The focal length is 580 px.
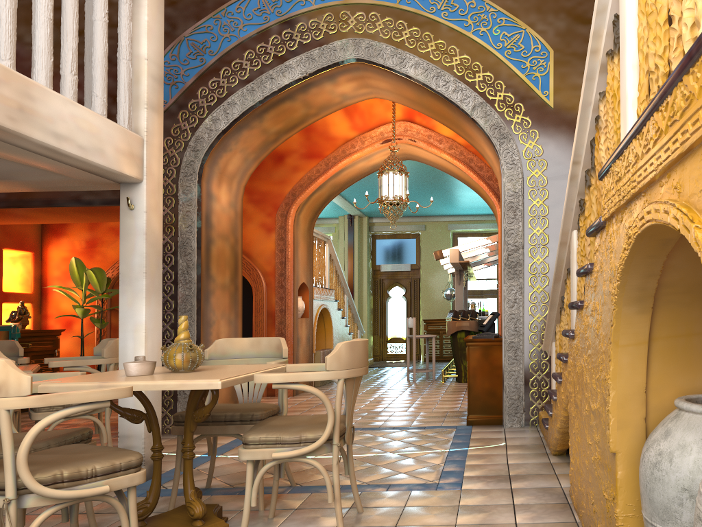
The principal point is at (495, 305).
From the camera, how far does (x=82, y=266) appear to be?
9.60 meters

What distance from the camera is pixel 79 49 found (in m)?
6.99

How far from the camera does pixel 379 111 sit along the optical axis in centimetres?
992

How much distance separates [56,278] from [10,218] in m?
2.91

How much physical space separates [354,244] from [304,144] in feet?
24.1

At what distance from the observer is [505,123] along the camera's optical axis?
6.97 m

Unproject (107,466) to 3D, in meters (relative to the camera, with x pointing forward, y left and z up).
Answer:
(2.67, 1.74, -0.73)

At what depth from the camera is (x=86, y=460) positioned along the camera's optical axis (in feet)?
8.89

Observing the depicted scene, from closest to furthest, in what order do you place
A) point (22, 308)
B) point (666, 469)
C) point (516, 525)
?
point (666, 469) → point (516, 525) → point (22, 308)

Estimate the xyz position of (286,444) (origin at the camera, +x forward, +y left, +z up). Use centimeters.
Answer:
(328, 114, -78)

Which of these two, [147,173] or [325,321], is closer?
[147,173]

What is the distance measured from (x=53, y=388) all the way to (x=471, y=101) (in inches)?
205

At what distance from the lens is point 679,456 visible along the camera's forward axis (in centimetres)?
214

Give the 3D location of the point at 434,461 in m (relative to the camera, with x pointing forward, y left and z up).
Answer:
(5.27, 0.49, -1.41)

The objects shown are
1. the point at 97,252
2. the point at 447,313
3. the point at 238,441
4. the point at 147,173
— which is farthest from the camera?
the point at 447,313

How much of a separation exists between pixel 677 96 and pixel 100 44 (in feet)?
15.2

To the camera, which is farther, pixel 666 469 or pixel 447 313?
pixel 447 313

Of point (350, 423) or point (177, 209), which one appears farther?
point (177, 209)

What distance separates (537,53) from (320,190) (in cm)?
513

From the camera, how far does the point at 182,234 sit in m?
6.84

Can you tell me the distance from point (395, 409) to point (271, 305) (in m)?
3.37

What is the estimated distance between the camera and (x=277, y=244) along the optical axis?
1013 centimetres

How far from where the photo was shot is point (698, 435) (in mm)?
2147
